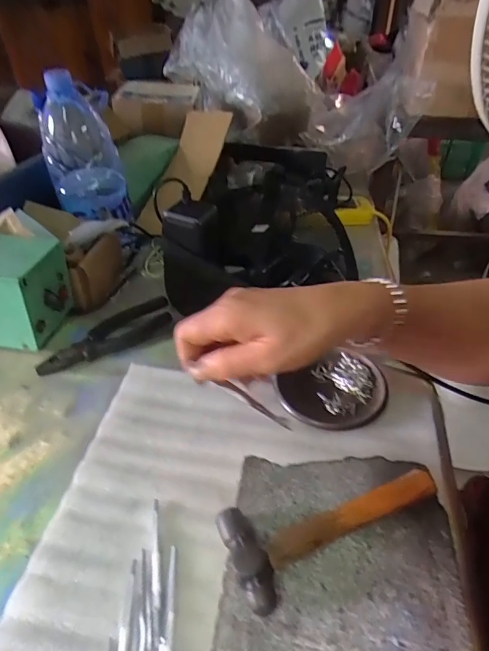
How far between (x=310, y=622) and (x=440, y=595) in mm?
84

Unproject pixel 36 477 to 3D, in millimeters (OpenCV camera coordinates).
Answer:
(-188, 138, 388)

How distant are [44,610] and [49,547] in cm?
4.4

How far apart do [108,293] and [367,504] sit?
0.45 meters

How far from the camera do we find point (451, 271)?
1537mm

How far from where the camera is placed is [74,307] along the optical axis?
22.84 inches

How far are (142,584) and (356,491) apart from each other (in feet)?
0.57

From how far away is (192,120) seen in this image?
78.8cm

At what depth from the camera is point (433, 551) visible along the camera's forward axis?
28.7 cm

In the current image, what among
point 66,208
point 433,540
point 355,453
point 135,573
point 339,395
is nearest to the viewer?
point 433,540

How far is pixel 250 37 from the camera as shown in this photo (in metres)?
0.86

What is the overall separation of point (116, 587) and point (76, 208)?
19.70 inches

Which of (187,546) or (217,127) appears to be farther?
(217,127)

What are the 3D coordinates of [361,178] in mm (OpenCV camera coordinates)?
(244, -305, 892)

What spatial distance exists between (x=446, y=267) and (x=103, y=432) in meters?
1.43

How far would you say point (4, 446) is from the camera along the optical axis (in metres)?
0.42

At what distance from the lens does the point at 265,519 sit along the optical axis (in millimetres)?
304

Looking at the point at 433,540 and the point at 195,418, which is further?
the point at 195,418

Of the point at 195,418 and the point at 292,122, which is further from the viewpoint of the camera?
the point at 292,122

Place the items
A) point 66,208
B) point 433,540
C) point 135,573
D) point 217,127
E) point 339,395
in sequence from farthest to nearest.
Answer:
1. point 217,127
2. point 66,208
3. point 339,395
4. point 135,573
5. point 433,540

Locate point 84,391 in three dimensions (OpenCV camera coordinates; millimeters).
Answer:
(-172, 71, 461)

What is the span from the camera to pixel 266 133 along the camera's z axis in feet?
2.67

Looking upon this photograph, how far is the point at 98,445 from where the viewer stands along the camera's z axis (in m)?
0.41
